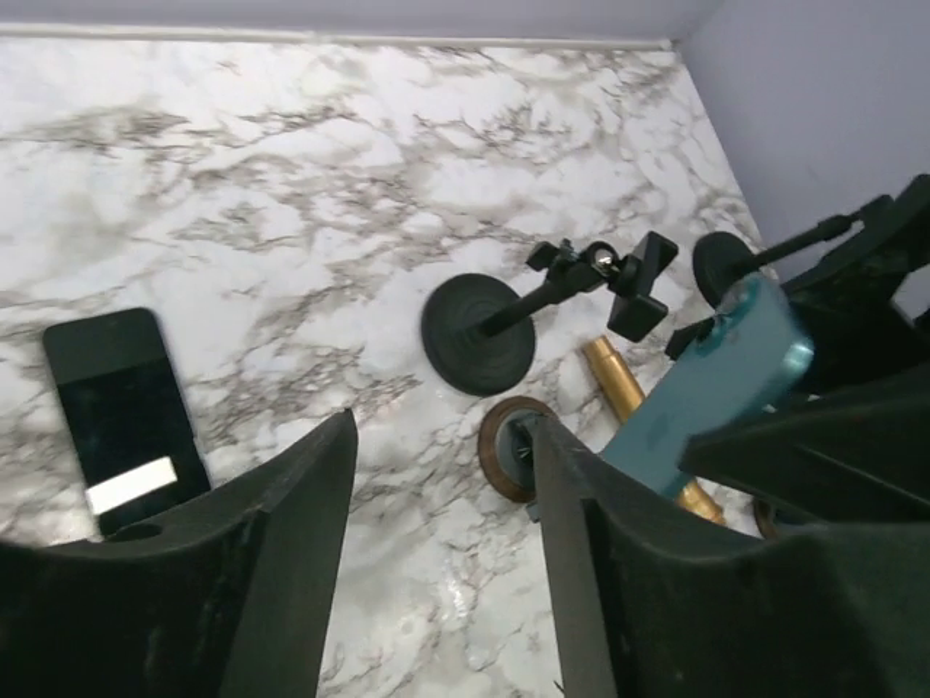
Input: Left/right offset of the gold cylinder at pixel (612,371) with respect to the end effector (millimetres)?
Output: I need to move sideways to line up with the gold cylinder at pixel (612,371), and the move is 145 mm right.
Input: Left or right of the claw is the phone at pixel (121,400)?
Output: In this image, the phone at pixel (121,400) sits on the gripper's left.
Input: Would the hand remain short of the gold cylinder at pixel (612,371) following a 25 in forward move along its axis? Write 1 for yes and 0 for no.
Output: 0
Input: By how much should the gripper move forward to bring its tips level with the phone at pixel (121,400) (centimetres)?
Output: The forward offset of the phone at pixel (121,400) from the gripper's fingertips along the approach axis is 13.3 cm.
